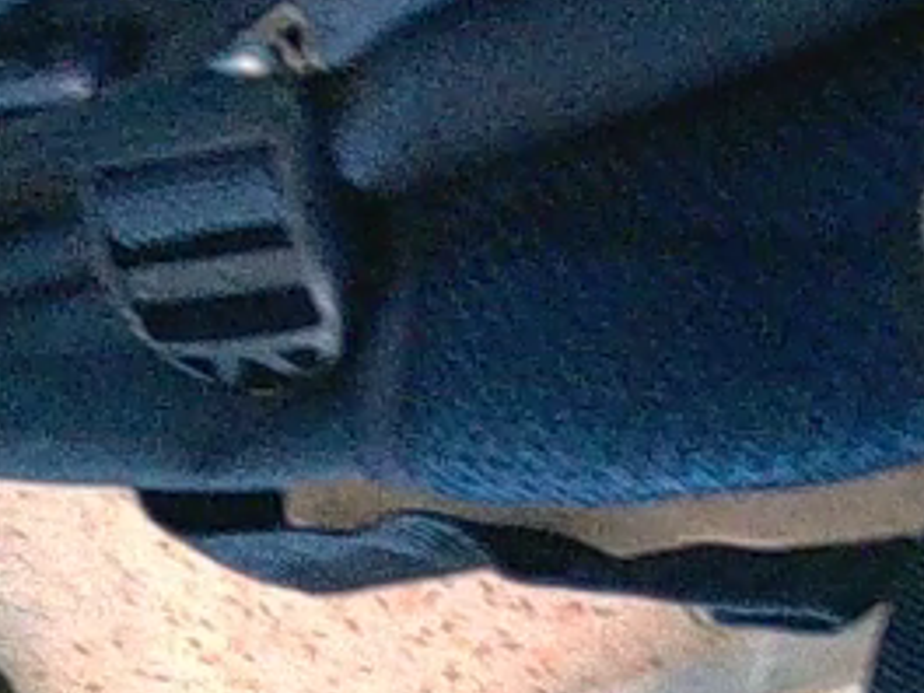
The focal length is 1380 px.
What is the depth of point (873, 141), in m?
0.12
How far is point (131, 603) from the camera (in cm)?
24.9
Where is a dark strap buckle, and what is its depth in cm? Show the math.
Pixel: (218, 246)
Opposite edges: (189, 109), (249, 390)
Apparent size = sqrt((249 - 189)^2 + (390 - 109)^2) = 287 px
Real size ≈ 3.3 cm
Depth = focal length * real size / apparent size = 1380 * 3.3 / 287 = 15.9 cm
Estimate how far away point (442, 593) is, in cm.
20.9
